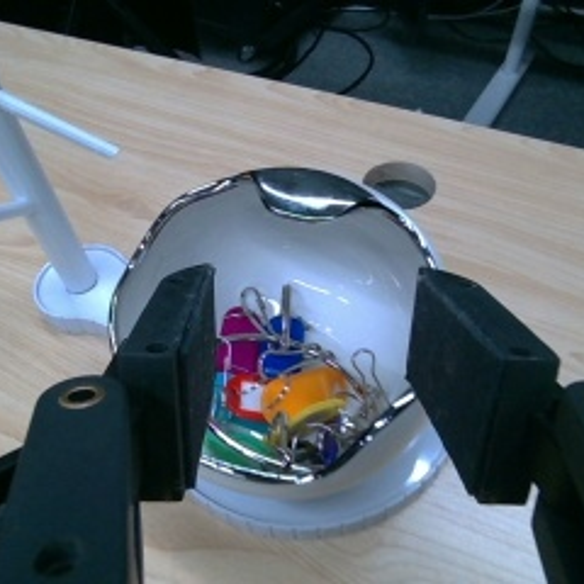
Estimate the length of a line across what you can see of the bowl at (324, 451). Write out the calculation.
Real span ≈ 15.2 cm
Opposite edges: (271, 168), (280, 533)
Span in pixels = sqrt((280 - 271)^2 + (533 - 168)^2) = 365 px
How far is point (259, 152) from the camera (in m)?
0.40
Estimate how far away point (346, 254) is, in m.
0.24
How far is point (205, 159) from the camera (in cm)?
40.4
